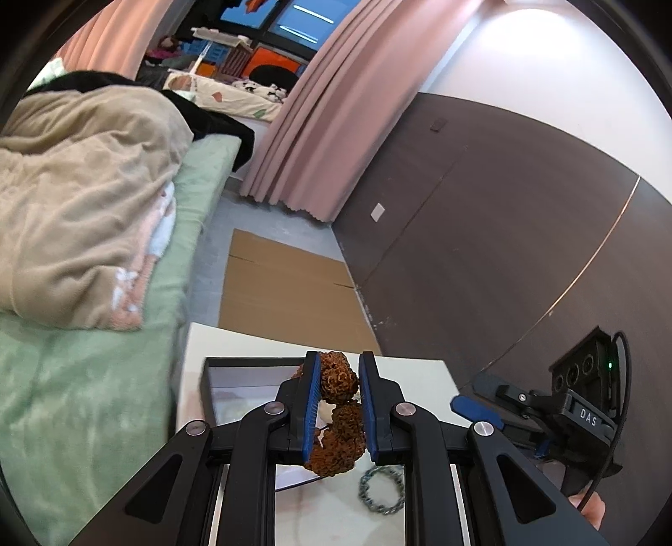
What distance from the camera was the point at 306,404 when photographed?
0.267 ft

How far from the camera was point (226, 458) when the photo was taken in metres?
0.062

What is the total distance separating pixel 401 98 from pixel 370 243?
3.052 feet

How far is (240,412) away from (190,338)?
9.7cm

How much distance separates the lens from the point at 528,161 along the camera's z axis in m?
0.648

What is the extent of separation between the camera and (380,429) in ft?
0.229

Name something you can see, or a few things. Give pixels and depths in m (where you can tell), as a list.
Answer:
- dark wall panel [482,234]: 0.802 m
- black box [235,378]: 0.218 m
- dark bead chain [380,489]
- brown rough-bead bracelet [338,420]
- green sheet [84,378]

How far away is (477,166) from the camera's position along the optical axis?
852 millimetres

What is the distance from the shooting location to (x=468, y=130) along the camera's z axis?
903mm

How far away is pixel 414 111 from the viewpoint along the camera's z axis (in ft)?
4.139

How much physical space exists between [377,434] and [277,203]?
5.916 ft

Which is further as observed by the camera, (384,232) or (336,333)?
(384,232)

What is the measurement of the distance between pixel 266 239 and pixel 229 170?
55.5 centimetres

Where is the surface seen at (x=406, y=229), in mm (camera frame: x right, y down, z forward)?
(322, -296, 1164)

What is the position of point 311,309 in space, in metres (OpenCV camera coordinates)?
(-0.112, 0.074, 1.093)

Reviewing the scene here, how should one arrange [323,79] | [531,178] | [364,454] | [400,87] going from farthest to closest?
[400,87] > [323,79] > [531,178] > [364,454]

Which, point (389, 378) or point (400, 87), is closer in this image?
point (389, 378)

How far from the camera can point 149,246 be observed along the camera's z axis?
28.3 cm
